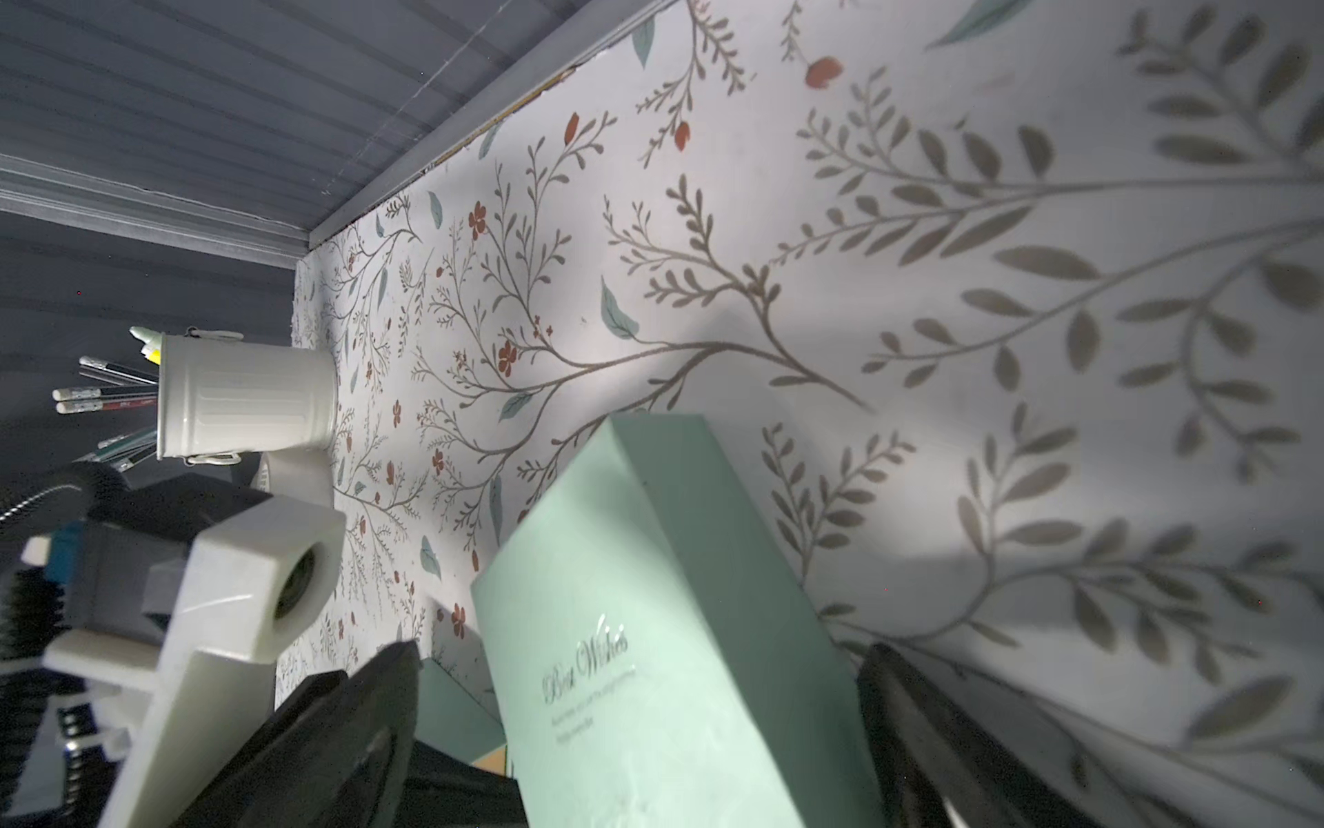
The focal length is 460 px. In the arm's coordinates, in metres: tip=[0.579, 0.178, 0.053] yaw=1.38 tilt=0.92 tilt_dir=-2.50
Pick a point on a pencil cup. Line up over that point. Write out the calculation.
Pencil cup: pixel (244, 398)
Going straight down, the gripper lands at: (664, 662)
Offset right in the picture ≈ -0.422 m
Offset up in the picture ≈ 0.081 m
Picture right, in the arm's axes = (cos(yaw), sin(yaw)) = (cos(1.38), sin(1.38)) = (0.190, 0.982)
Picture up, in the arm's axes = (-sin(yaw), cos(yaw)) = (-0.982, 0.190)
Move = offset right × picture right + offset up × picture up = -0.422 × (0.190, 0.982) + 0.081 × (-0.982, 0.190) = (-0.160, -0.399) m
Target = tip + move = (0.579, 0.178) + (-0.160, -0.399) = (0.419, -0.221) m
Length of the move = √((-0.160)² + (-0.399)²) = 0.430 m
Lined up before moving (within 0.02 m)? 0.430 ≥ 0.02, so no
